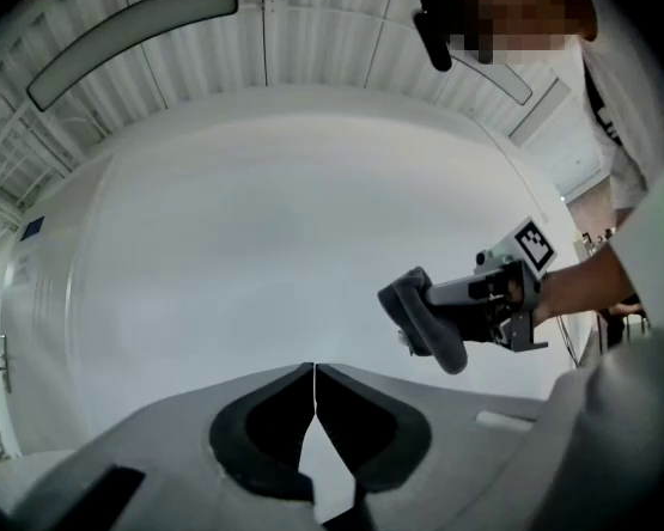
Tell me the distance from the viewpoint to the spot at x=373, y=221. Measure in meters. 0.624
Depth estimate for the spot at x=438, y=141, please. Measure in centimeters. 98.2
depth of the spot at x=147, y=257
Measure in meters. 0.428
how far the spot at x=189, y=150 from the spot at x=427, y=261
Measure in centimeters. 111.9
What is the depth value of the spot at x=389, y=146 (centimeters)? 82.3
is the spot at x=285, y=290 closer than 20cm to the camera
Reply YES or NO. NO.
